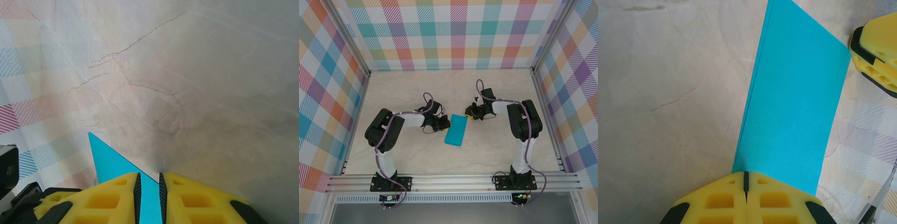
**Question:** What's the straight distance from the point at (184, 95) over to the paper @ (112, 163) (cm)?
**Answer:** approximately 9.1 centimetres

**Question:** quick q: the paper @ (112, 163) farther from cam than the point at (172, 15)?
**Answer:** yes

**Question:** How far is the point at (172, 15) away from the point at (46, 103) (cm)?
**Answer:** approximately 21.1 centimetres

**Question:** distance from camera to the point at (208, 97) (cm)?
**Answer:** approximately 6.1 centimetres

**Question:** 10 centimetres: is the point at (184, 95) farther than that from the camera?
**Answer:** no

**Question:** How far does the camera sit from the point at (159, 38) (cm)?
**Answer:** approximately 6.7 centimetres

